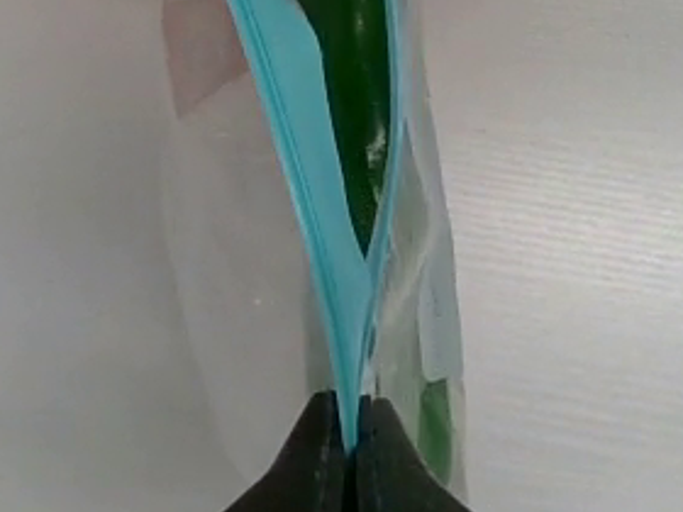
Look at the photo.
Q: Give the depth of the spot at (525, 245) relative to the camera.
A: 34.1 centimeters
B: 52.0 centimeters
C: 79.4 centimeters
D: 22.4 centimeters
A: A: 34.1 centimeters
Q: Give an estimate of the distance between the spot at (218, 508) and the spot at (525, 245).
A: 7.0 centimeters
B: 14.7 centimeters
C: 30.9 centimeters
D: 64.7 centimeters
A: B: 14.7 centimeters
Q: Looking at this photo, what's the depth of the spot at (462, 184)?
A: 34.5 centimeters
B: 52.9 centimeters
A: A: 34.5 centimeters
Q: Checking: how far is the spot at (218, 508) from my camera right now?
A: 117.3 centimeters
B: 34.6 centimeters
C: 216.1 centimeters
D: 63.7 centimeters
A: B: 34.6 centimeters
